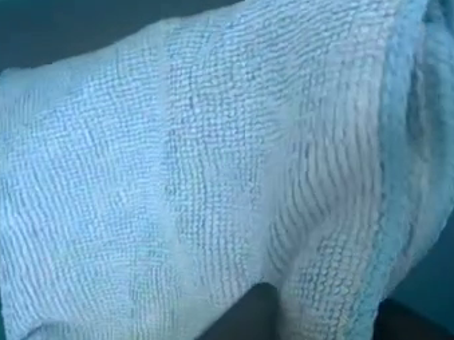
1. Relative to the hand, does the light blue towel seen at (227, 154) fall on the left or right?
For the light blue towel seen at (227, 154), it's left.
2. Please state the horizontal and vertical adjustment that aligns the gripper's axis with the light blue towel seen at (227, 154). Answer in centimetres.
The sideways and vertical offset from the gripper's axis to the light blue towel seen at (227, 154) is 2.2 centimetres to the left and 3.1 centimetres up.
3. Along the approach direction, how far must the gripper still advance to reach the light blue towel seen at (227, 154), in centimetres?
About 2.2 centimetres along the axis.
